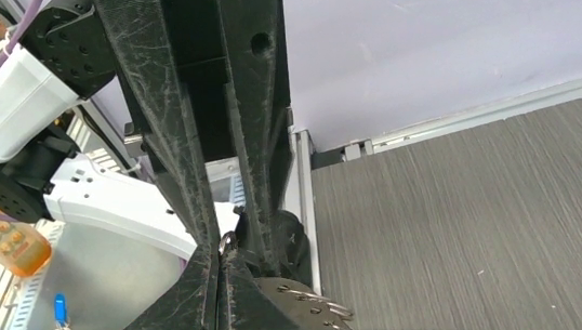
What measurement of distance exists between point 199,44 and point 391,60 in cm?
55.2

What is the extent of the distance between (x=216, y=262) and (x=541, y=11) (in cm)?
66.1

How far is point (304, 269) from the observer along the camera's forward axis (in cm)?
57.2

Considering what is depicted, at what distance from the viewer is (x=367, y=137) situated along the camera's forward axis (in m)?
0.778

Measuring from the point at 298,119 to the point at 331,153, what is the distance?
7.5cm

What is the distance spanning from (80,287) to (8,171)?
1.050 feet

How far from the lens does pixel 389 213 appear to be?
0.598 m

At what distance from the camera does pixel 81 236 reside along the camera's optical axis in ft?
2.500

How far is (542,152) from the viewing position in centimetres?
59.3

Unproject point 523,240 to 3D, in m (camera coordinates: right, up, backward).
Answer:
(0.239, -0.080, -0.517)

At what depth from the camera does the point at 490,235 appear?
0.534 m

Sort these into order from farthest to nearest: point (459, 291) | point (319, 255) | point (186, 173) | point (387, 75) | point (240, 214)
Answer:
point (387, 75) → point (319, 255) → point (459, 291) → point (240, 214) → point (186, 173)

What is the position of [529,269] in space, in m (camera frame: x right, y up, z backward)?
(0.235, -0.106, -0.492)

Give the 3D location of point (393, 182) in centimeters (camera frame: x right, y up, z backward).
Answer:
(13.0, -2.4, -63.2)

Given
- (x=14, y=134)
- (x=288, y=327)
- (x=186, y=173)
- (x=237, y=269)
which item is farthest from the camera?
(x=14, y=134)

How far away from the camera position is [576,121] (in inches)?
24.00

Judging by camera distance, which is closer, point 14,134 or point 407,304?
point 14,134

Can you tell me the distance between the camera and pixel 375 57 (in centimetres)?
68.6

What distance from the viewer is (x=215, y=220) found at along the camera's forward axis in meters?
0.155

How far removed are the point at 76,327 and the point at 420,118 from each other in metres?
0.601

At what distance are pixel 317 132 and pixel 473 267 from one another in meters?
0.339

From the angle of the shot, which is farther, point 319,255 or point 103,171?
point 319,255

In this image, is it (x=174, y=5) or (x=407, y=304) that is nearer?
(x=174, y=5)
